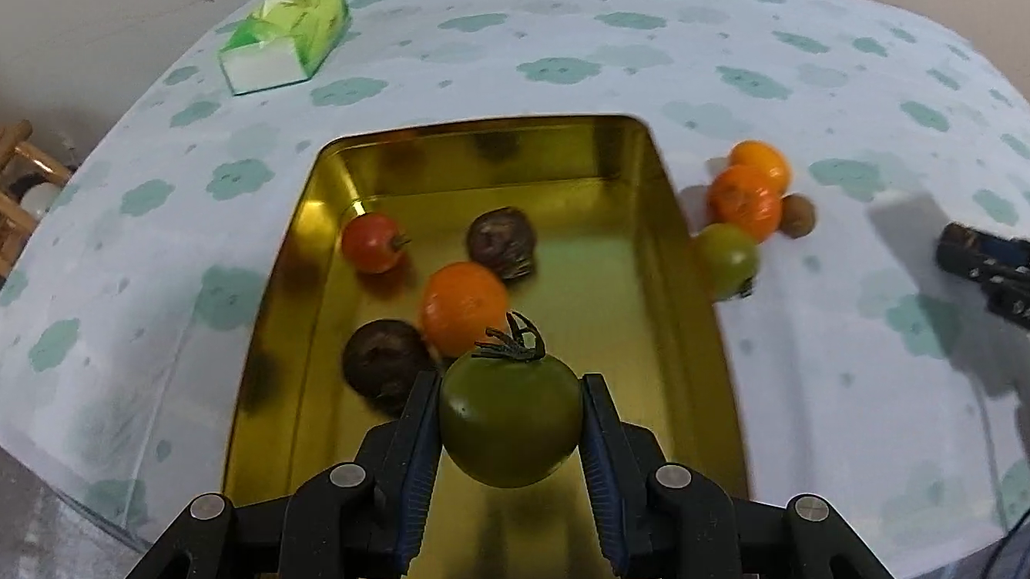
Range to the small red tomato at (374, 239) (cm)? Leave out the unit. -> 22
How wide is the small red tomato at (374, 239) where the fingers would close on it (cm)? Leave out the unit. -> 3
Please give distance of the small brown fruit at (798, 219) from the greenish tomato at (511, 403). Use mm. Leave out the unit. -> 206
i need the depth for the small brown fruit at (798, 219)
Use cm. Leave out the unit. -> 22
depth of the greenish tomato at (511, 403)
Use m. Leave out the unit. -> 0.10
